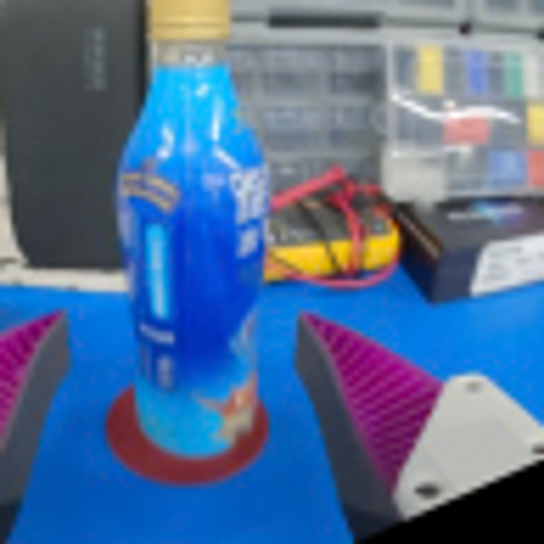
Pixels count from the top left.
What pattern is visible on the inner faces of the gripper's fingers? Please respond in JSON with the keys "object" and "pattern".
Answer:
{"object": "gripper fingers", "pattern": "parallel ridges or stripes"}
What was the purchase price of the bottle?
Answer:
The purchase price of the bottle cannot be determined from the photo.
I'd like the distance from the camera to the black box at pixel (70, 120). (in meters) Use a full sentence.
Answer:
Seen from the camera, the black box at pixel (70, 120) lies at a depth of 0.304 meters.
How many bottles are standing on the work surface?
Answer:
There is one bottle standing on the work surface.
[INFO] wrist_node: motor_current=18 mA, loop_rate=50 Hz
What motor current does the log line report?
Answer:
The log line reports a motor current of 18 mA.
